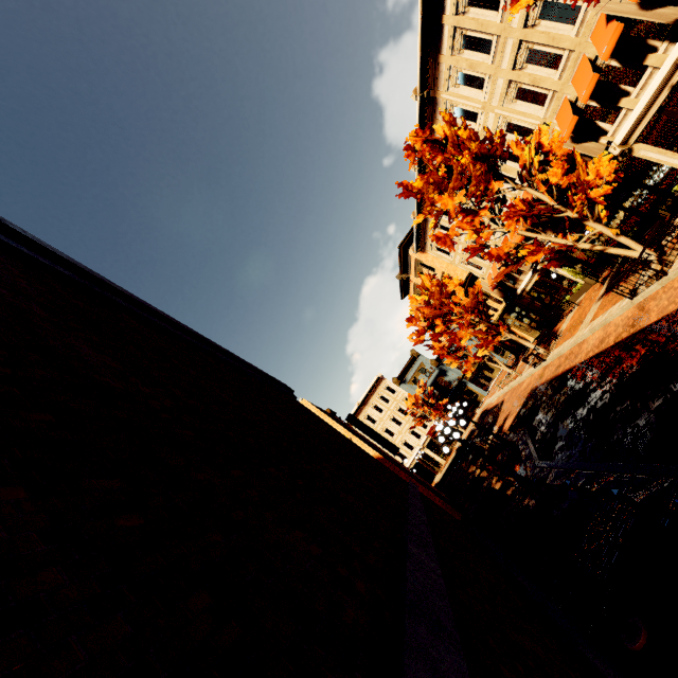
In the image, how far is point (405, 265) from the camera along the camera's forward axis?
3609 centimetres

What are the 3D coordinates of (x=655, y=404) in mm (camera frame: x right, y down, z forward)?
(7652, 1577, 8203)

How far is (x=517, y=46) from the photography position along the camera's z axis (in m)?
14.3

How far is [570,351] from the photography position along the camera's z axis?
18500mm

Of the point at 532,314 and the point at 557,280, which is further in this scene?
the point at 532,314

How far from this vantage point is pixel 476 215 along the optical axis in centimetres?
1460

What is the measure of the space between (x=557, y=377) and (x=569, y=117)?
12.1 m

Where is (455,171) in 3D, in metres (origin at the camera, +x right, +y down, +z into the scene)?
(4.84, -7.01, 14.15)

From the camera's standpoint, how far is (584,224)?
13.9 metres

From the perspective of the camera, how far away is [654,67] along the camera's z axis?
12.5 metres

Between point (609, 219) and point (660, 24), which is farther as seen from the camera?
point (609, 219)

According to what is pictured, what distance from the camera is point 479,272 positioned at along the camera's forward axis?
3017 cm

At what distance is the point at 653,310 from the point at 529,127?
1117 cm

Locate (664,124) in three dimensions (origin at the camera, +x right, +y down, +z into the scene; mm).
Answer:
(13160, -8667, 13695)

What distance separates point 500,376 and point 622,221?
87.2ft

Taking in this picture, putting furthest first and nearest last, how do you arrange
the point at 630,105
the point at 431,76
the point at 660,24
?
the point at 431,76
the point at 630,105
the point at 660,24

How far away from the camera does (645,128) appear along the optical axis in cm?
1419

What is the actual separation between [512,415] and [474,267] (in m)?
13.5

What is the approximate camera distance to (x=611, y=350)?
42.4 ft

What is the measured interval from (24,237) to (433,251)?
3077 cm

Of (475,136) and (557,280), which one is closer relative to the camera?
(475,136)

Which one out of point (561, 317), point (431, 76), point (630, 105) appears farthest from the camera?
point (561, 317)

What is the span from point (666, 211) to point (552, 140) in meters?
6.21
